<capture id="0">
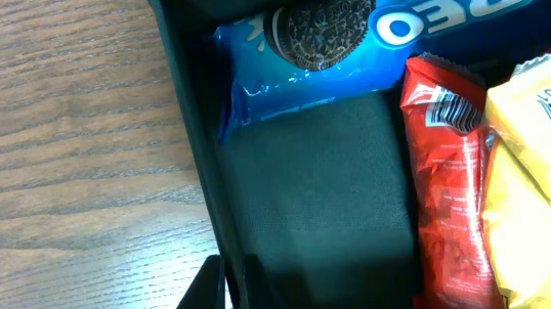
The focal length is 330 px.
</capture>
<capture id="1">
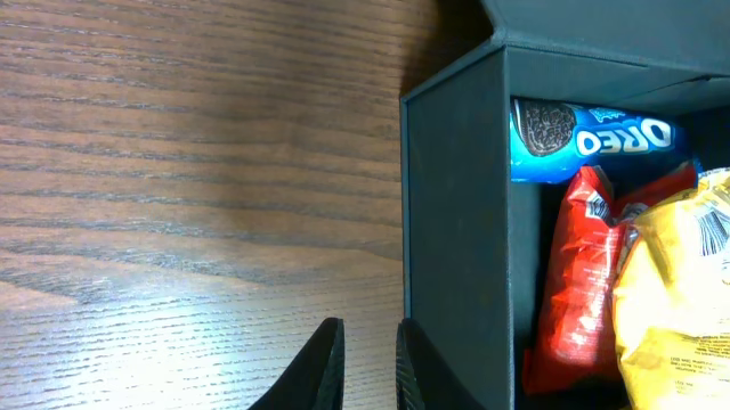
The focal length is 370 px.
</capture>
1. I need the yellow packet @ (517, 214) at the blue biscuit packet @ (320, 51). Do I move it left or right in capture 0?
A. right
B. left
B
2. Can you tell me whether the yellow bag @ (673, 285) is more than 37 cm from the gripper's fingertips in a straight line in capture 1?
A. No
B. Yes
A
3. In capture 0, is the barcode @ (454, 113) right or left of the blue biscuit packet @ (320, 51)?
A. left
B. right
B
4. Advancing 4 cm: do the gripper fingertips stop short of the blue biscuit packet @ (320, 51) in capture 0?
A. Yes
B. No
A
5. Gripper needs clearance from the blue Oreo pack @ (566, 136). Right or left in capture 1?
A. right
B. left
B
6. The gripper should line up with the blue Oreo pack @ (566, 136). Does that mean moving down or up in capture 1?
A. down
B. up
B
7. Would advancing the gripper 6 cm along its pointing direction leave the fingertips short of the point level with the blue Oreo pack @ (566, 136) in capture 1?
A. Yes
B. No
A
